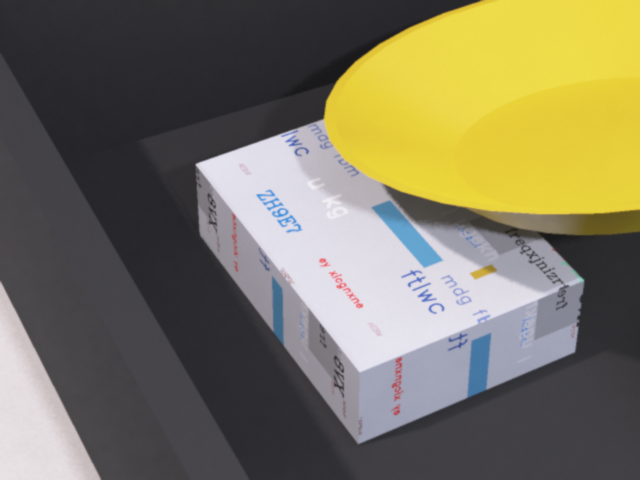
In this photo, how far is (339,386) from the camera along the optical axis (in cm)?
48.9

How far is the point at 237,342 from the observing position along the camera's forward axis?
0.519 metres

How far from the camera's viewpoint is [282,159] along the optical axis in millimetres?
533

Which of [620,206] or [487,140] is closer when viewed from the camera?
[620,206]

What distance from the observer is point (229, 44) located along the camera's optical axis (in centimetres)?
57.7

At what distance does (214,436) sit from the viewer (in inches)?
15.66

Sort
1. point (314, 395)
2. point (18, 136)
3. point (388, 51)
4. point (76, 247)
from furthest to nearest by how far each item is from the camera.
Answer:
point (388, 51) → point (314, 395) → point (18, 136) → point (76, 247)

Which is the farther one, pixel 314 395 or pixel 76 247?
pixel 314 395

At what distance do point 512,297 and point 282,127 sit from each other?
0.418ft

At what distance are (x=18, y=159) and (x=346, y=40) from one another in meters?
0.162

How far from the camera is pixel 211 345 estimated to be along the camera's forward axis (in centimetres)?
51.8

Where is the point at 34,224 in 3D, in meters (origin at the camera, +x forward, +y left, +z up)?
(0.466, 0.071, 0.004)

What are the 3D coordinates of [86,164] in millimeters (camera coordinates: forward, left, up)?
(576, 72, 23)

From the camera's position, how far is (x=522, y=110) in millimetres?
544

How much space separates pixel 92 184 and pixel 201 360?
0.273 ft

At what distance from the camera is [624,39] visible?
562mm

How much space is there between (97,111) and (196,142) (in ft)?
0.110

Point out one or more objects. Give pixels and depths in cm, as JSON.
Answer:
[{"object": "box", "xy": [382, 281], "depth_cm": 49.6}]
